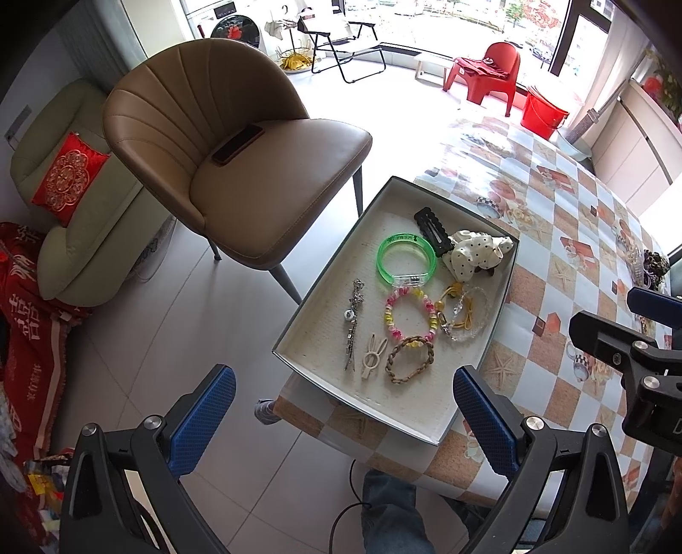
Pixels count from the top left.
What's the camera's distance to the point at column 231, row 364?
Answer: ~89.0 cm
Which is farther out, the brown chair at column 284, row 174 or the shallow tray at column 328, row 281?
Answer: the brown chair
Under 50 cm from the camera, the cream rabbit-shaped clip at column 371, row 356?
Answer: yes
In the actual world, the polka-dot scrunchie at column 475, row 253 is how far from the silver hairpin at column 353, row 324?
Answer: ~17.3 cm
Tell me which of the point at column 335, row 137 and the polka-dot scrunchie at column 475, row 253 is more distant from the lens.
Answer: the point at column 335, row 137
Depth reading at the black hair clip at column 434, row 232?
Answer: ~34.1 cm
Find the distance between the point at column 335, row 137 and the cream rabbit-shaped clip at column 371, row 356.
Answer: ~59.3 cm
